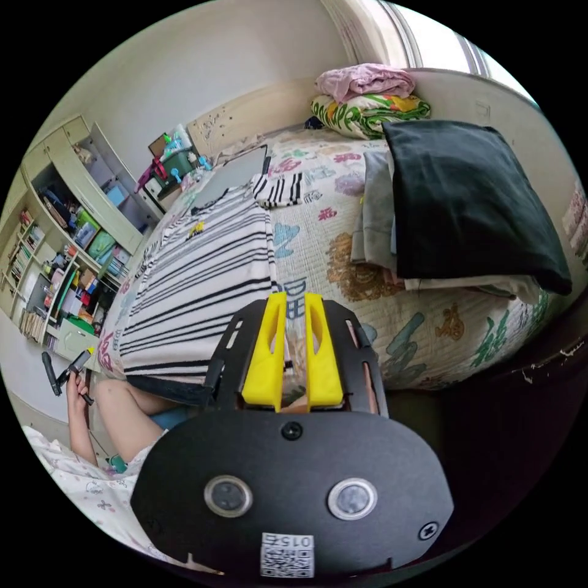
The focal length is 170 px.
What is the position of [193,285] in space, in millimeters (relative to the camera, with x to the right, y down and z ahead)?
(-318, -45, 490)

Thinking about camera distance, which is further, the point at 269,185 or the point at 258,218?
the point at 269,185

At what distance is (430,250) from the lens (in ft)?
0.647

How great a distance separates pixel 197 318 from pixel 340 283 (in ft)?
1.224

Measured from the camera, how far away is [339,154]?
0.767 metres

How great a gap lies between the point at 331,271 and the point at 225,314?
0.272 metres

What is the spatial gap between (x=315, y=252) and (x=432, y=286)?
28.1 cm

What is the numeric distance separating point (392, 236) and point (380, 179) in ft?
0.841

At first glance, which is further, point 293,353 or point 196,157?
point 196,157

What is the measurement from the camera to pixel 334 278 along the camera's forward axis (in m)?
0.369

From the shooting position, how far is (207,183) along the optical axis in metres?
1.181

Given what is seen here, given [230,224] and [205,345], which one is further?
[230,224]

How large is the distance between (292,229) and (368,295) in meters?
0.310

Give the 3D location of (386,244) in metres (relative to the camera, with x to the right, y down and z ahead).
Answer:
(0.179, -0.110, 0.303)

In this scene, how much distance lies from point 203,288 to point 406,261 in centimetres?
50.1

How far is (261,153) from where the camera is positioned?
118.2 cm

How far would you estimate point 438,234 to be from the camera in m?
0.185

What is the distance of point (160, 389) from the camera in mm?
378

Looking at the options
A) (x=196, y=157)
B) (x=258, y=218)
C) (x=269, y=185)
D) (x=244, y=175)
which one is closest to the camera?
(x=258, y=218)

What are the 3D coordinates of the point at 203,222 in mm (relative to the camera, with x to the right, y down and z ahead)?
(-426, -360, 696)

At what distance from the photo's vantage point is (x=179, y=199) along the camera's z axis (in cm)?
135.8

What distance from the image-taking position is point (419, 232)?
0.669 feet

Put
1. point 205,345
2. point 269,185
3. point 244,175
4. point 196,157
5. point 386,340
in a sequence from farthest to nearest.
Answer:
point 196,157
point 244,175
point 269,185
point 205,345
point 386,340
